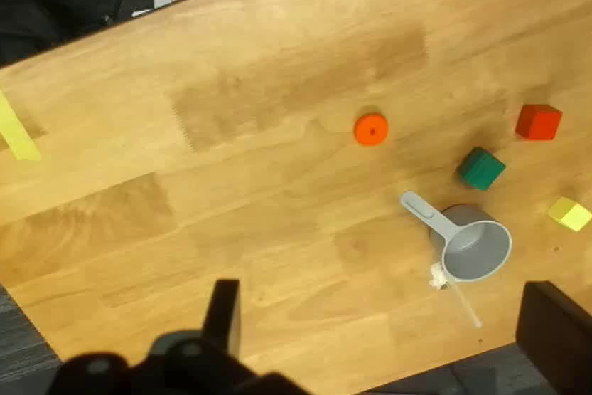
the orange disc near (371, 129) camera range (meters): 0.576
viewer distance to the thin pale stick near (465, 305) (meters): 0.699
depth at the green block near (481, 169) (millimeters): 589
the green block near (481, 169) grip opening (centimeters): 4.2
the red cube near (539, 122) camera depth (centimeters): 57.6
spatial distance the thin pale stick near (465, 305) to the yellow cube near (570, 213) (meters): 0.172
